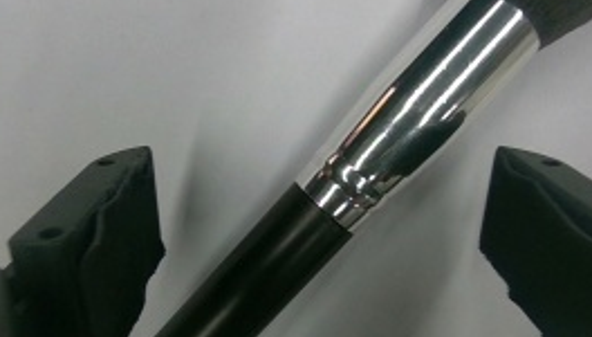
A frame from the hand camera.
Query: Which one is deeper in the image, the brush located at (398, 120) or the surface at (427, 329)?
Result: surface at (427, 329)
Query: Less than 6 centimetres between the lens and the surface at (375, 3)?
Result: no
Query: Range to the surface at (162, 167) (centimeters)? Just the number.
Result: 11.1
